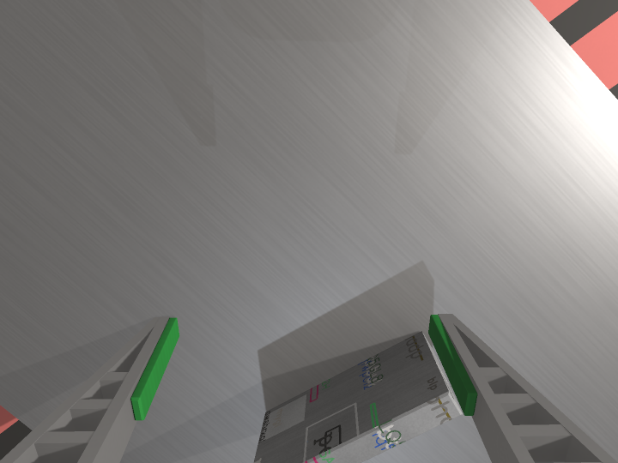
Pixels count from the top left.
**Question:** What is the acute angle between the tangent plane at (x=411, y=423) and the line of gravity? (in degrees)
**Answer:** 90

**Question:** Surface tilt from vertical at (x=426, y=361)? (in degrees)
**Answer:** 0

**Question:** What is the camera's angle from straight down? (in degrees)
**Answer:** 13

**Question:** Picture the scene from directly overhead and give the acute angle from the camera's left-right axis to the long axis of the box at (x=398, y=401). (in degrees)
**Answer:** 31

